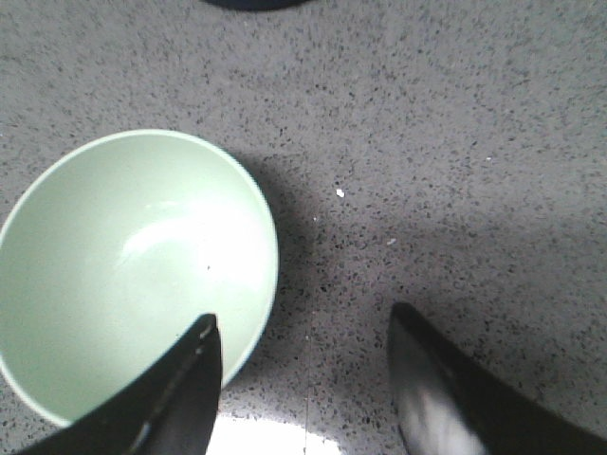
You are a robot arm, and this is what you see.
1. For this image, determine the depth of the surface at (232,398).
The surface at (232,398) sits about 23.8cm away.
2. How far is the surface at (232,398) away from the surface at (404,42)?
I'd say 22.7cm.
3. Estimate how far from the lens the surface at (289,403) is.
The depth is 23.4cm.
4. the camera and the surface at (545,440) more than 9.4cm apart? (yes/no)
no
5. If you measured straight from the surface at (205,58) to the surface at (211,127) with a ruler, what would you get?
I'd say 5.0cm.
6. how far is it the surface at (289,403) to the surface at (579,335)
Somewhere around 14.4cm.
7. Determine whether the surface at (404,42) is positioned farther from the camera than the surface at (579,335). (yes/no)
yes
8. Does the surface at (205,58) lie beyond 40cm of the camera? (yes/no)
no
